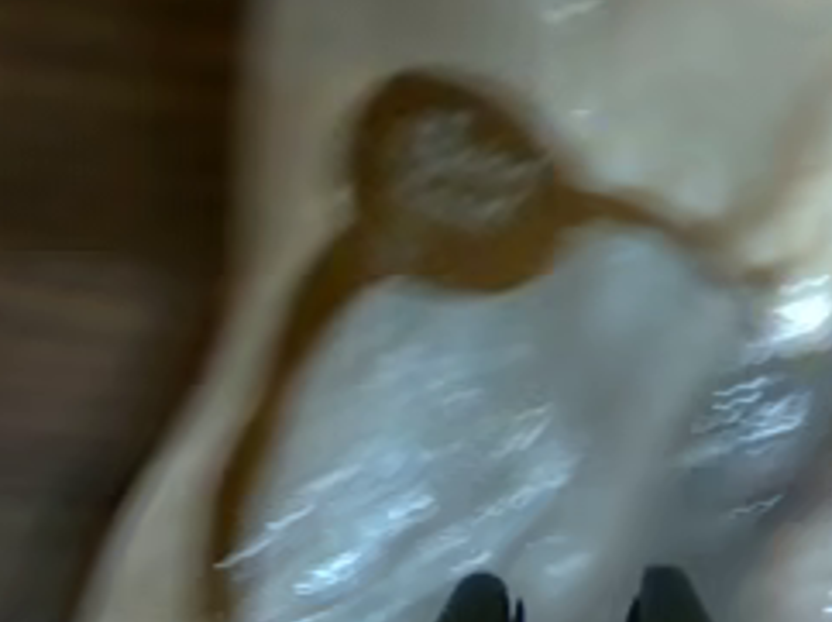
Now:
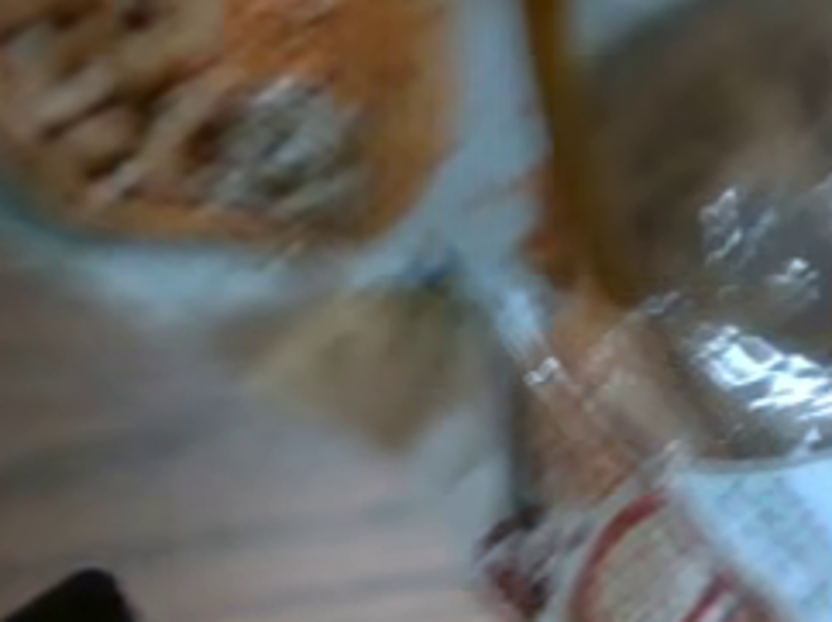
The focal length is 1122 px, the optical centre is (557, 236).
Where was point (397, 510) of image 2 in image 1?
out of view
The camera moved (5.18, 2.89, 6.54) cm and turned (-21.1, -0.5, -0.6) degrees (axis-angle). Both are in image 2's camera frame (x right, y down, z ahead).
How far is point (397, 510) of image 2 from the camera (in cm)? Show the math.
Same point in image 1: out of view, so can't triangulate
Depth by eye ≈ 13.4 cm
